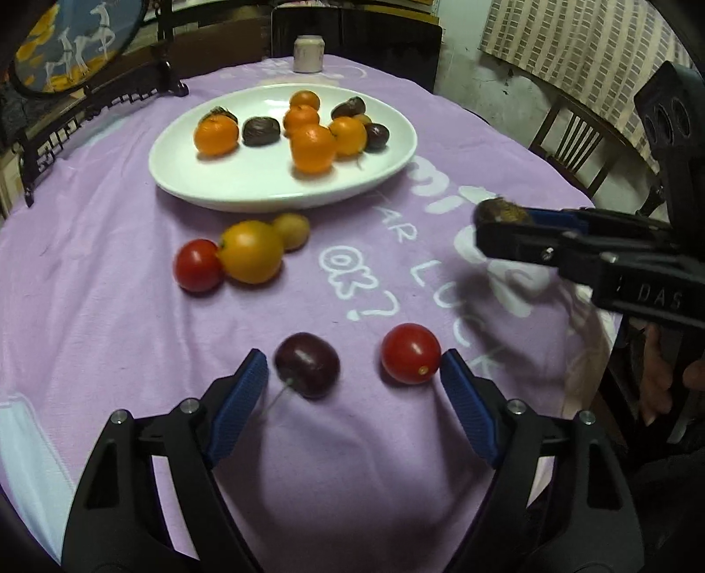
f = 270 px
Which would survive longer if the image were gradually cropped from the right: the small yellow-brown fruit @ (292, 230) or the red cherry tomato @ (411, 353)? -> the small yellow-brown fruit
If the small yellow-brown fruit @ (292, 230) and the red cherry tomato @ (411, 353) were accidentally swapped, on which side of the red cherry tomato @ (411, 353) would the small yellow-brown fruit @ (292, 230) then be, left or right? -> right
